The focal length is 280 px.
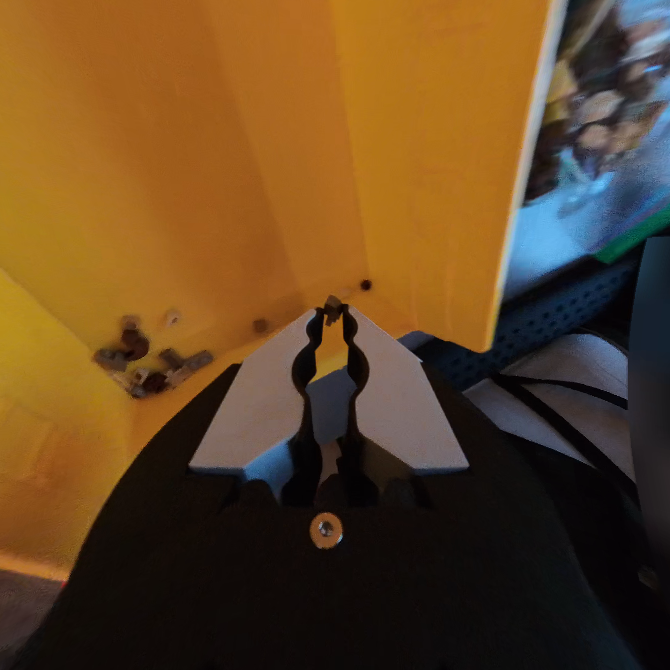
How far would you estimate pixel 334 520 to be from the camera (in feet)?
0.171

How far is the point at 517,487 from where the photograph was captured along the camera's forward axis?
6.0 centimetres

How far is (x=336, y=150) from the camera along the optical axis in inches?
6.33

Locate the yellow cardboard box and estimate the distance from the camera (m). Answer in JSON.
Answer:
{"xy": [181, 163], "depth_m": 0.137}

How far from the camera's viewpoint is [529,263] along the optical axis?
0.292 meters

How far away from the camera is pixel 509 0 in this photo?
74 millimetres

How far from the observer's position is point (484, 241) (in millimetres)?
116

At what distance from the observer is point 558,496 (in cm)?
25.7

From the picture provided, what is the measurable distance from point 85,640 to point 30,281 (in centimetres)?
16.6

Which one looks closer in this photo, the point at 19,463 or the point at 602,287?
the point at 19,463

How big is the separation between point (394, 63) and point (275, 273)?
0.390 ft

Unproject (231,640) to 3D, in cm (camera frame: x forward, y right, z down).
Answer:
(3.9, -1.4, 4.2)

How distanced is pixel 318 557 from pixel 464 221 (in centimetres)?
12.5

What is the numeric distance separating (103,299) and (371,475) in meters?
0.169

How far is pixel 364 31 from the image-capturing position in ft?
0.386

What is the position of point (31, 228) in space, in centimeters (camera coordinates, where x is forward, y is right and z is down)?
(12.8, -13.8, -4.9)

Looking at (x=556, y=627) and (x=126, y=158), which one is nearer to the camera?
(x=556, y=627)

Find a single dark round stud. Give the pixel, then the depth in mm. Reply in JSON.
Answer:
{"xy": [365, 284], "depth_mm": 213}

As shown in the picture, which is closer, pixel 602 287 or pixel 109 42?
pixel 109 42
